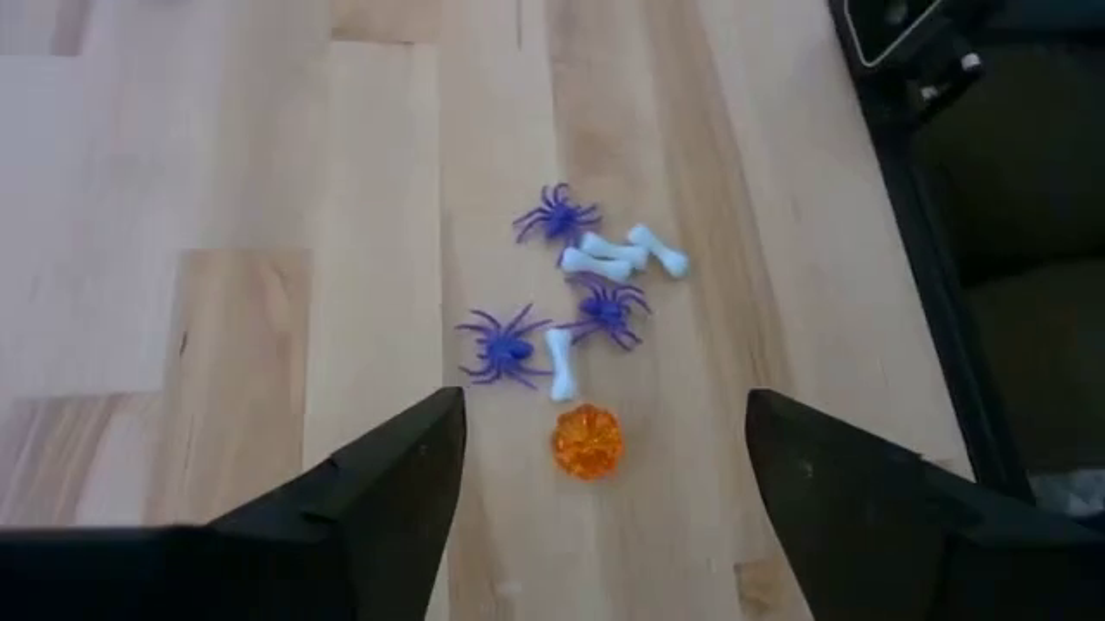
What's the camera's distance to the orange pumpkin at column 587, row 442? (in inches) The orange pumpkin at column 587, row 442 sits about 7 in away.
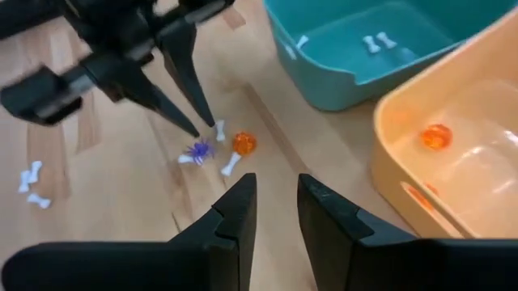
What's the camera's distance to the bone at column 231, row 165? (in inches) The bone at column 231, row 165 sits about 10 in away.
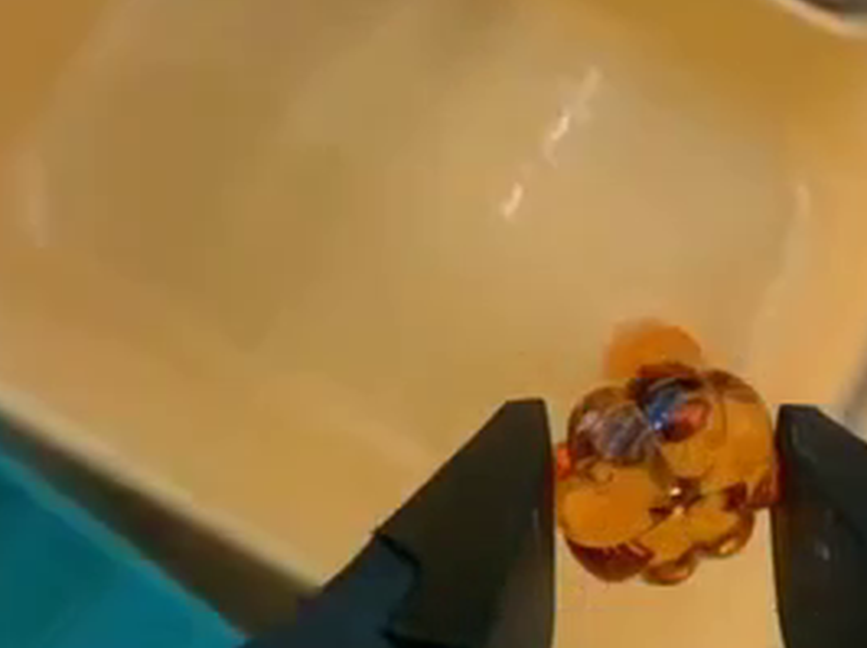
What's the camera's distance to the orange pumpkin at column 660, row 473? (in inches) The orange pumpkin at column 660, row 473 sits about 4 in away.
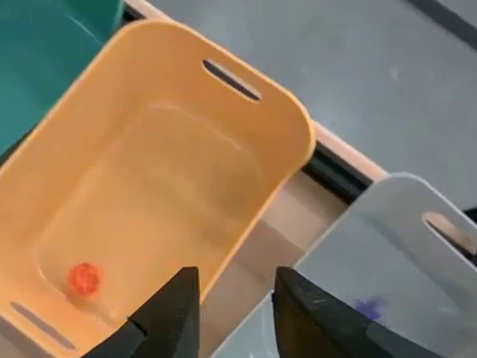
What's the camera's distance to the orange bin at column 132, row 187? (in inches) The orange bin at column 132, row 187 sits about 12 in away.
